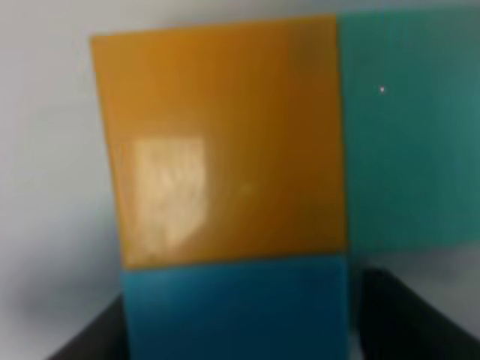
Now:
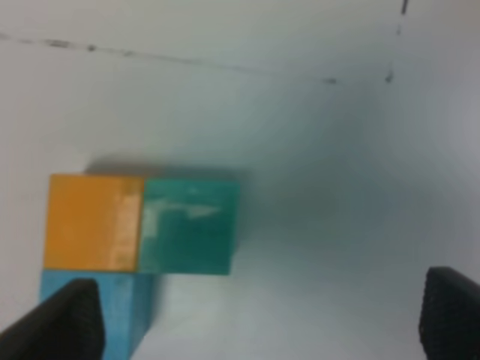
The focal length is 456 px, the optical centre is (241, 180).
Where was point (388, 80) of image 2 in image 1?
out of view
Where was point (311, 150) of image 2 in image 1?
out of view
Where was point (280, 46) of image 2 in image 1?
out of view
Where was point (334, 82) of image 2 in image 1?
out of view
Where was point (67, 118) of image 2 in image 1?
out of view
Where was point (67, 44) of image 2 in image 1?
out of view
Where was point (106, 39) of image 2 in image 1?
out of view
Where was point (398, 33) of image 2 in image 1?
out of view
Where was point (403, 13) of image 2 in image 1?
out of view
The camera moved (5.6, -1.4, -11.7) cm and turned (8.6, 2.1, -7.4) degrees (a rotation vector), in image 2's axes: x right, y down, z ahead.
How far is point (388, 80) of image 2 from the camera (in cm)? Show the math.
In image 1: out of view, so can't triangulate
Depth ≈ 23.7 cm
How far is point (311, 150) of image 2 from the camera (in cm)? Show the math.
In image 1: out of view, so can't triangulate
Depth ≈ 23.7 cm
